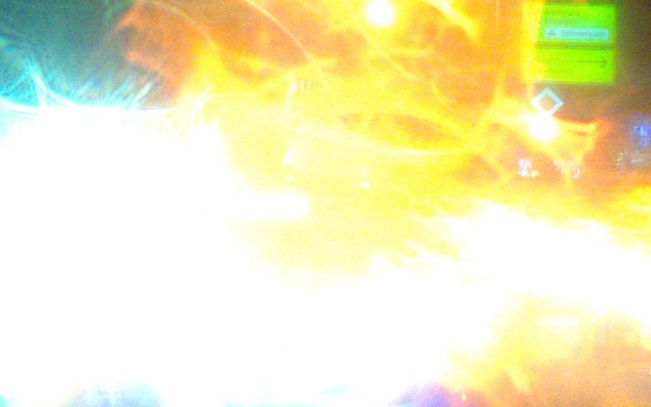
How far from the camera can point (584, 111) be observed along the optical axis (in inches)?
2181

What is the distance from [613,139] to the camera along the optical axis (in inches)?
2181

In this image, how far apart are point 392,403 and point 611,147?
152ft

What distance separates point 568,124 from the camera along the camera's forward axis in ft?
182

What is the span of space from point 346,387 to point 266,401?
0.34 m

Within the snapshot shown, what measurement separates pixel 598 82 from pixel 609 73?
0.32m

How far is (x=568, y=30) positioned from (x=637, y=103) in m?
2.43

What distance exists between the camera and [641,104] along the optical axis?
55251mm

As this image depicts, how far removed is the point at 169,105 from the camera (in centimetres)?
2944

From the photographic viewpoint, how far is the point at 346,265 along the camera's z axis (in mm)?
9652

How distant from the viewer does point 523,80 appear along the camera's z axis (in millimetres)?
55445

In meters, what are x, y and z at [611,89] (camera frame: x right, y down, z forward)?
(6.94, -2.75, 55.33)

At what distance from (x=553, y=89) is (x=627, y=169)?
8.59 ft

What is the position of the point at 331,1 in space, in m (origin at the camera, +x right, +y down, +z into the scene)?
(0.08, -2.59, 29.48)

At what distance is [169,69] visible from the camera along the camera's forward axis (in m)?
29.4

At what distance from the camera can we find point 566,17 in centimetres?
5529

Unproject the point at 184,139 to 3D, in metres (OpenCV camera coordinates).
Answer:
(-1.80, -0.81, 29.45)
